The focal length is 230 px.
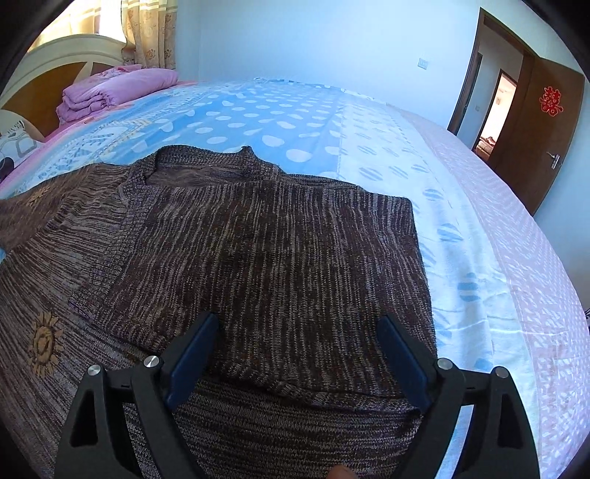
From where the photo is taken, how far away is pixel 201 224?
0.489ft

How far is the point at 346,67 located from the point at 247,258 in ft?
6.683

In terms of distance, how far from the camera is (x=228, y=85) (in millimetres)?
669

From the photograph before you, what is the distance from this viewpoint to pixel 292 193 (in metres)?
0.179

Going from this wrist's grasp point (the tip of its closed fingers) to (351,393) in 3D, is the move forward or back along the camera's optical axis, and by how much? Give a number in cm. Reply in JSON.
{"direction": "back", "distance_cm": 4.0}

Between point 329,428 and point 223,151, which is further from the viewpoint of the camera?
point 223,151

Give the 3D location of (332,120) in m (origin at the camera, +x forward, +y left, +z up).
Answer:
(0.395, -0.070, 0.270)

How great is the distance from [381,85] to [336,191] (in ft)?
6.483

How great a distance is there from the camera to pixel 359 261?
14.4 cm

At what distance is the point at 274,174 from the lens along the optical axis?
19.0cm

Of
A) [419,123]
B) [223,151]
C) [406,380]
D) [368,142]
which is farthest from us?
[419,123]

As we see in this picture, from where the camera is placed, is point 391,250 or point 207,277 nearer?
point 207,277

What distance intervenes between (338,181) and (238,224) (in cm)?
10.3

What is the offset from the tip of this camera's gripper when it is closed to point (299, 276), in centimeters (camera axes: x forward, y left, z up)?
(0.2, 0.0, 2.4)

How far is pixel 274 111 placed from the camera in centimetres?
40.4

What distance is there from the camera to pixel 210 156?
0.225 metres

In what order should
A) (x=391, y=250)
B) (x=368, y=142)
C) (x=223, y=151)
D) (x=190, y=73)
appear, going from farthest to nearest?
(x=190, y=73) > (x=368, y=142) > (x=223, y=151) > (x=391, y=250)

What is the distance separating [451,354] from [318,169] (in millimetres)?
216

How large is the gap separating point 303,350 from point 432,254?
0.147 meters

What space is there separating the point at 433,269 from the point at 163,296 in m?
0.197

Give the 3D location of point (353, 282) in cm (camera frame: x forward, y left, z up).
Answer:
(13.3, -3.3, -1.6)

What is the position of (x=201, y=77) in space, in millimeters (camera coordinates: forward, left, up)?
(1518, 920, 1689)

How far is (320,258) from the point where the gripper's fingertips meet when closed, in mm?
38

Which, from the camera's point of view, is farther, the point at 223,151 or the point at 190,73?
the point at 190,73

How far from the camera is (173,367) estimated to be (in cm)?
6.3

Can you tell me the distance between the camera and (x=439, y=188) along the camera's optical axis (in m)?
0.269

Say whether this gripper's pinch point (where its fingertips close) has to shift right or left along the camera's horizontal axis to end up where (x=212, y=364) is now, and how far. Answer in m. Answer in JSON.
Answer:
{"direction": "left", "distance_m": 0.041}
